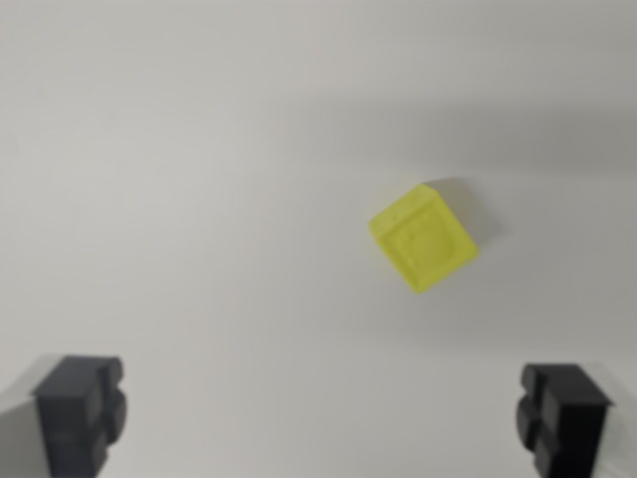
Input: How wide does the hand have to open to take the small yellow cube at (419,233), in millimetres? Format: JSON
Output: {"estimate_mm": 54}
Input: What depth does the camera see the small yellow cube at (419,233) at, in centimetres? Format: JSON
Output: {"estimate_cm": 35.4}
